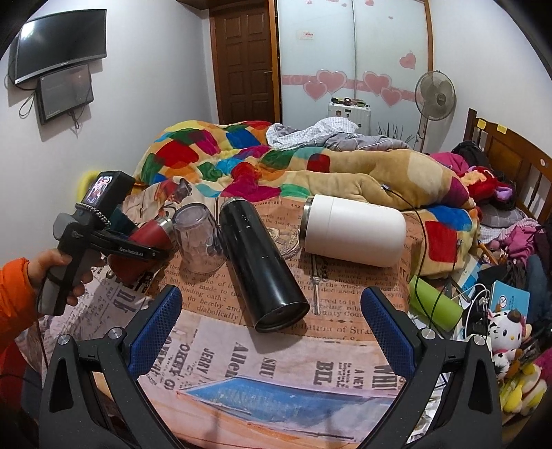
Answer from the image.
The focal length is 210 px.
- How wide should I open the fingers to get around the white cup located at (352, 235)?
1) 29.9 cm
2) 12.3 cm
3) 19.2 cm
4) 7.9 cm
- 4)
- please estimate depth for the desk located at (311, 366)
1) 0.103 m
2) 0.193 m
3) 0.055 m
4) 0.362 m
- 2)
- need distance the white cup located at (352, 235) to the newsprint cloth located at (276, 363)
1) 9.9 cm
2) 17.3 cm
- 2)
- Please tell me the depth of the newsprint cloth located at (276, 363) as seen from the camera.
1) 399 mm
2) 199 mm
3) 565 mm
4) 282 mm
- 2)
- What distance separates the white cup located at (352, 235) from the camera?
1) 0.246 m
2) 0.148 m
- 1)
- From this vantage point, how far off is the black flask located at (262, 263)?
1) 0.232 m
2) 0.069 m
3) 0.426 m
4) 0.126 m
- 1)
